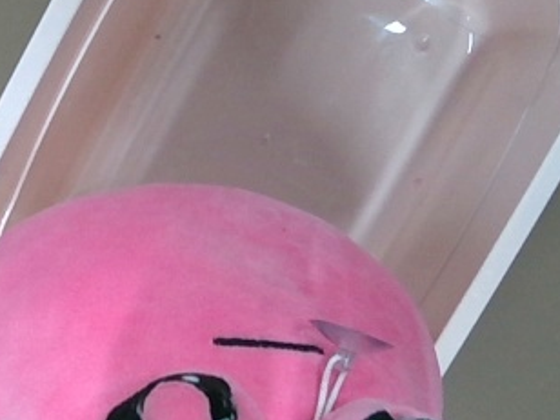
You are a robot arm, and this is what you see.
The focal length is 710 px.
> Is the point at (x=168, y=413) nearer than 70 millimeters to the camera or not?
no
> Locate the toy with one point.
(x=171, y=300)
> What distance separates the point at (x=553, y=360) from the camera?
480 millimeters
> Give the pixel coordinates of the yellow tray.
no yellow tray in this image
